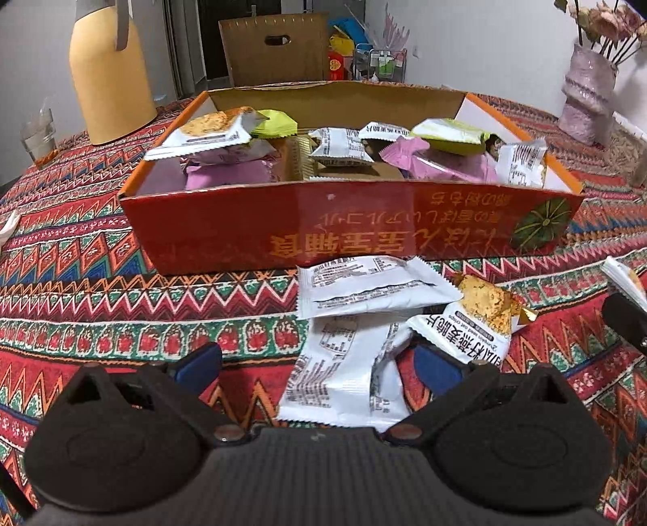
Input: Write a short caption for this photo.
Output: Box of wrapped snacks on a patterned tablecloth
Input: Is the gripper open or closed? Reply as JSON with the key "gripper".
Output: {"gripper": "open"}
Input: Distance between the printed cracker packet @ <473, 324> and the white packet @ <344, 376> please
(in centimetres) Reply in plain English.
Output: Roughly 7.0 centimetres in a straight line.
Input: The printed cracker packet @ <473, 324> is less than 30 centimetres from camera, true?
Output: Yes
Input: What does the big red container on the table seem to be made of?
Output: Printed cardboard
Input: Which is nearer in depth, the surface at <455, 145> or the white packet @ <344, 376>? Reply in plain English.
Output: The nearer one is the white packet @ <344, 376>.
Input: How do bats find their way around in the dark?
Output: Many bats use echolocation, making high-pitched calls and listening for the echoes.
